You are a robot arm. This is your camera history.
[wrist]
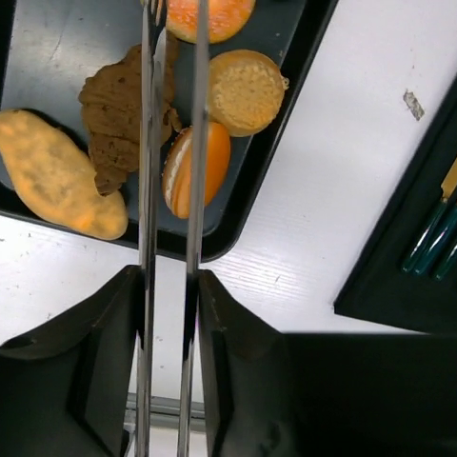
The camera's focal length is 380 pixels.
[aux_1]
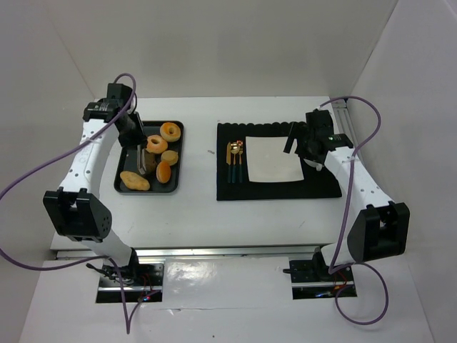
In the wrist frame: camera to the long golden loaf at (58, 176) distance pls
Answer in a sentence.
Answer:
The depth is 28.7 cm.
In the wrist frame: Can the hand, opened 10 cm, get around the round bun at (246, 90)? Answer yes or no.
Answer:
Yes.
